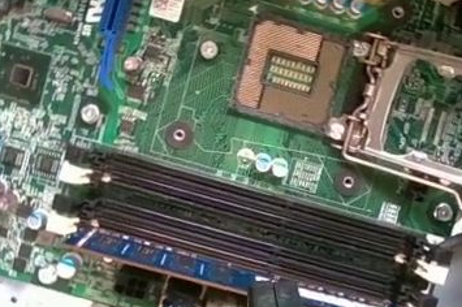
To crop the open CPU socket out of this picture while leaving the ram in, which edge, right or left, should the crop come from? right
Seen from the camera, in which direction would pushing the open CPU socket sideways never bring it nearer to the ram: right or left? right
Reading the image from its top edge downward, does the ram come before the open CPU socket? no
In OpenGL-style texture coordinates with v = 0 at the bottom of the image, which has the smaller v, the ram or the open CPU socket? the ram
